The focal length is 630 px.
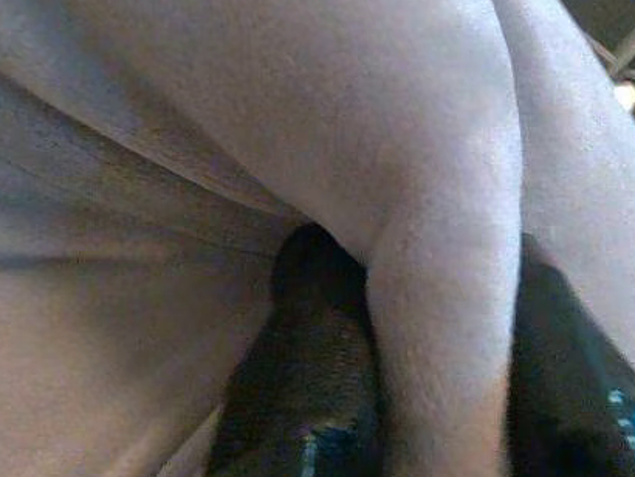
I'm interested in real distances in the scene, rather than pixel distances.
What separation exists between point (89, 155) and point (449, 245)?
56mm

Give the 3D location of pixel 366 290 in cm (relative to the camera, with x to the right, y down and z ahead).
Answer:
(0.5, 0.5, 6.8)

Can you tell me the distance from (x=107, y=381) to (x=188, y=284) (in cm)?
1.9

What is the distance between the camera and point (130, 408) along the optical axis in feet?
0.332

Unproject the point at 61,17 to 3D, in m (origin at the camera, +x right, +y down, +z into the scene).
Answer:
(-0.028, -0.024, 0.070)

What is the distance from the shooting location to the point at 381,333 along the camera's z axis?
0.065 metres

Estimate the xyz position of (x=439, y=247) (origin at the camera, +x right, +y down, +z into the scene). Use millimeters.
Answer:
(12, 1, 62)

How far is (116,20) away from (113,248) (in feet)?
0.152

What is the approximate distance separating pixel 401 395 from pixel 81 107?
5.2cm

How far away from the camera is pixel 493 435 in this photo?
0.200 feet

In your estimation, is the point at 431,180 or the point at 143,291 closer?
the point at 431,180

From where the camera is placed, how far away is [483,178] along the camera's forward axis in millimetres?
65

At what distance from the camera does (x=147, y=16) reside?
66mm

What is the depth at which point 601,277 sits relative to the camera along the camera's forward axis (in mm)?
94

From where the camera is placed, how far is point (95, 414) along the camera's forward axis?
100 millimetres

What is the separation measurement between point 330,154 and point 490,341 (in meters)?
0.025

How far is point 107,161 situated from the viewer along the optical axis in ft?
0.304

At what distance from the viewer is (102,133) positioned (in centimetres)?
8.3

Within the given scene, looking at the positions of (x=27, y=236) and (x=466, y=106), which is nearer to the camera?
(x=466, y=106)
